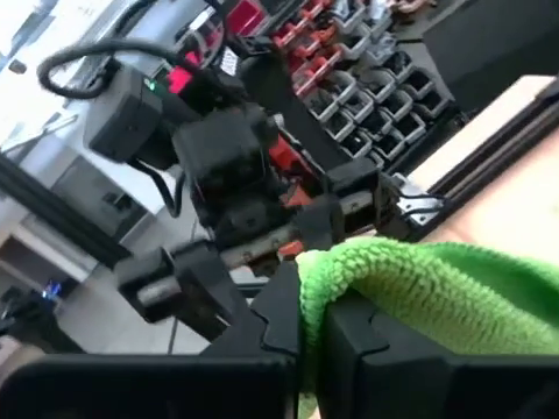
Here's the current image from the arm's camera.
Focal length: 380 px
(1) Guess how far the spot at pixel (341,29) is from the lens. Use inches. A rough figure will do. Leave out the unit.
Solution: 82
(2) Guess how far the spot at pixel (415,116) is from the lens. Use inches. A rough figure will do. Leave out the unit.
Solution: 88
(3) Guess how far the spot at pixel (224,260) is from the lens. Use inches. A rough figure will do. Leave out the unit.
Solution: 10
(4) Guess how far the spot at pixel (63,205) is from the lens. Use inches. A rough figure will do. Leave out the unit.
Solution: 22
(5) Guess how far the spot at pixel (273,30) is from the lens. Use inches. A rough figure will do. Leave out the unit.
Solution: 83
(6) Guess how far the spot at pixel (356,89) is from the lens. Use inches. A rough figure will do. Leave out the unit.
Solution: 86
